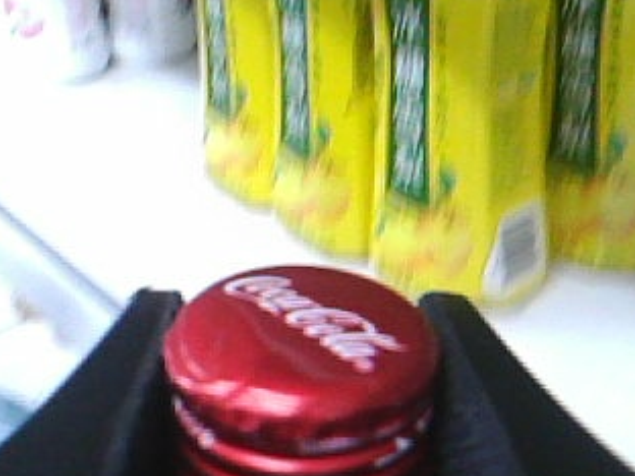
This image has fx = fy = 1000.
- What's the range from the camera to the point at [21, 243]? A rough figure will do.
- 50 centimetres
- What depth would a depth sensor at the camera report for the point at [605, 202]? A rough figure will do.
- 40 centimetres
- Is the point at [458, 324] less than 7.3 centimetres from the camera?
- no
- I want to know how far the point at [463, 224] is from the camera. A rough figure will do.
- 38 centimetres
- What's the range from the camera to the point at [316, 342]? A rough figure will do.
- 10 centimetres
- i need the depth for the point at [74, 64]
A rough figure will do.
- 65 centimetres
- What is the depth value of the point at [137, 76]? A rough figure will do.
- 67 centimetres
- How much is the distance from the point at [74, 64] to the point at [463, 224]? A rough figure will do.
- 37 centimetres
